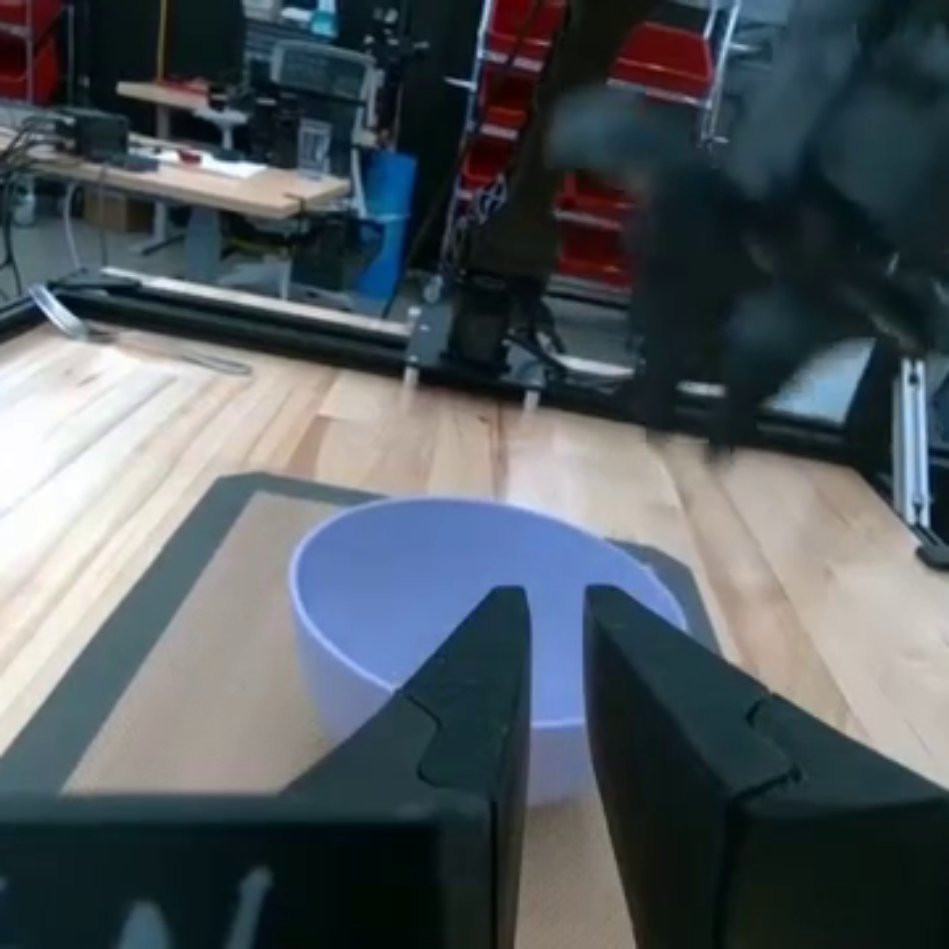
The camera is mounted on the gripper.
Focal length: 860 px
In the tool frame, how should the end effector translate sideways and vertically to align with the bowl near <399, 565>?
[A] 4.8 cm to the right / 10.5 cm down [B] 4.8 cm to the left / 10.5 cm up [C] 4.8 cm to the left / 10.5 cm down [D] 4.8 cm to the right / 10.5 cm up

[C] 4.8 cm to the left / 10.5 cm down

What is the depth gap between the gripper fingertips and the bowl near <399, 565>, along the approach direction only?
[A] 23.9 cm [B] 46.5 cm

[A] 23.9 cm

